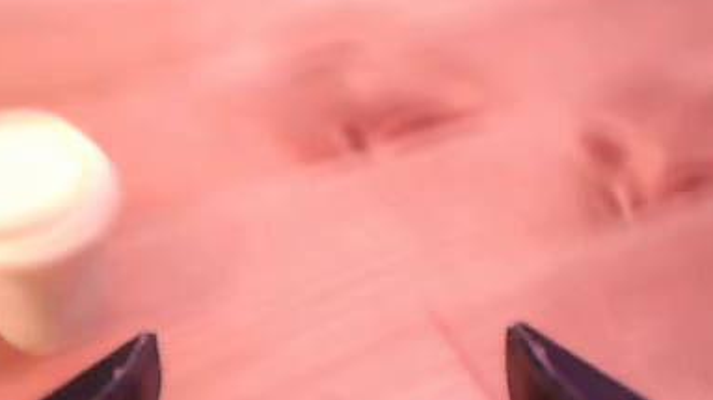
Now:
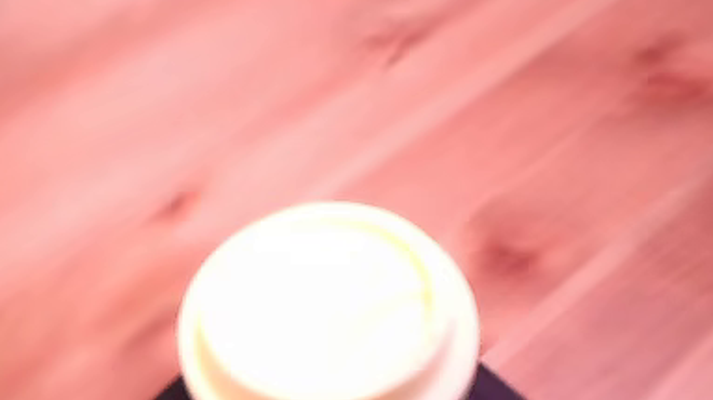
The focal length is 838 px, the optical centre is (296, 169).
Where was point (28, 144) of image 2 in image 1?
out of view
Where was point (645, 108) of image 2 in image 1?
out of view
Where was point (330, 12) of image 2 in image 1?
out of view
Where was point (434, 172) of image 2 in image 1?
out of view
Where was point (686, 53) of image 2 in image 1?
out of view
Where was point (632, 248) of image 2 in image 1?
out of view
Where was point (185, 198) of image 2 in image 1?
out of view
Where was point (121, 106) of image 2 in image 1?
out of view
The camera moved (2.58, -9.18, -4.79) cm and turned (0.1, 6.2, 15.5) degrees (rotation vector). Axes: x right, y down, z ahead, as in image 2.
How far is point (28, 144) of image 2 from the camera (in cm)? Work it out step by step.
Same point in image 1: out of view, so can't triangulate
Depth by eye: about 38.1 cm
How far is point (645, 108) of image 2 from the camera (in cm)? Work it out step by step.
Same point in image 1: out of view, so can't triangulate
Depth by eye: about 37.1 cm
